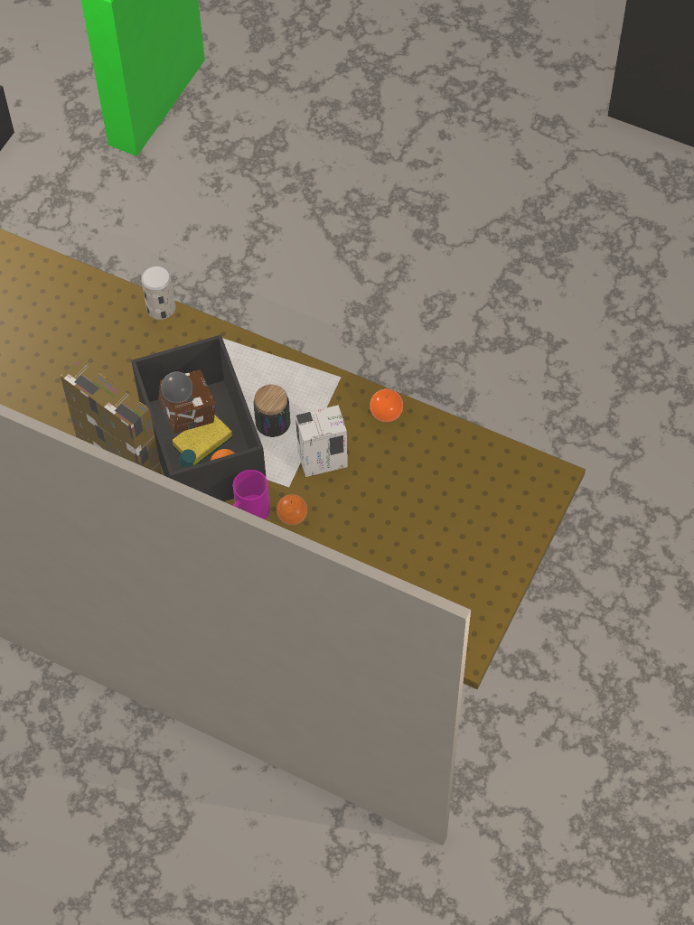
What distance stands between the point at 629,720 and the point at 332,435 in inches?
42.13

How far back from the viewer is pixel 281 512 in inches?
154.70

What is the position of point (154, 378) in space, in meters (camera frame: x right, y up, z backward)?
(-0.416, 0.181, -4.052)

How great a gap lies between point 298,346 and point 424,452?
0.964m

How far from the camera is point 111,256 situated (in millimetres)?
5082

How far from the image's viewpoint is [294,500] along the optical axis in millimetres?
3930

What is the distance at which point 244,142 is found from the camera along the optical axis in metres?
5.279

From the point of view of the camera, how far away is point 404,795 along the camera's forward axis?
4.087 metres

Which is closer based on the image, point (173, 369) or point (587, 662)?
point (173, 369)

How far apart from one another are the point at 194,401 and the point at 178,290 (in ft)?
3.569

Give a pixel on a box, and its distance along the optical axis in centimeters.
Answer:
(194, 402), 399.4 centimeters

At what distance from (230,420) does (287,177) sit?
52.09 inches

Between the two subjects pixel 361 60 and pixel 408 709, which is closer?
pixel 408 709

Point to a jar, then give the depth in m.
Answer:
[271,410], 3.986 m

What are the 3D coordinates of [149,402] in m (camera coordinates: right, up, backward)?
(-0.435, 0.132, -4.121)

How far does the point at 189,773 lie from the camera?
433.3 centimetres

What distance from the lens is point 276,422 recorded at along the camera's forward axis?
4.019m

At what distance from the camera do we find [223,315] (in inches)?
196.08

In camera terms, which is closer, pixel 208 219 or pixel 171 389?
pixel 171 389
